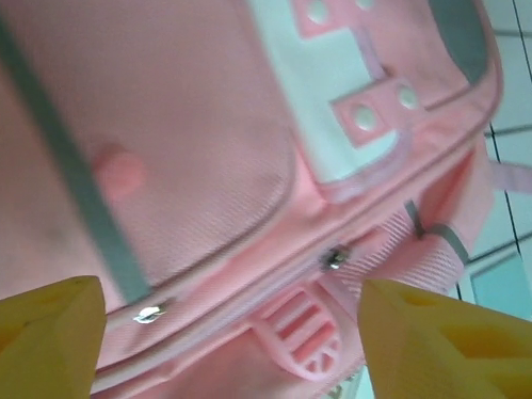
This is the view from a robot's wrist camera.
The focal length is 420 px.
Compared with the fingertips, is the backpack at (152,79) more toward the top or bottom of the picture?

The backpack at (152,79) is closer to the top edge than the fingertips.

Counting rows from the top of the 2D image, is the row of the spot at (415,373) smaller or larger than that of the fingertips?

The row number is larger for the spot at (415,373).

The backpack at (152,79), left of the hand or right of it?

To bring the tool in line with the backpack at (152,79), nudge it left.

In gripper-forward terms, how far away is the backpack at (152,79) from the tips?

Counting only the direction the gripper points, the backpack at (152,79) is ahead of the jaw tips by 8.4 cm.

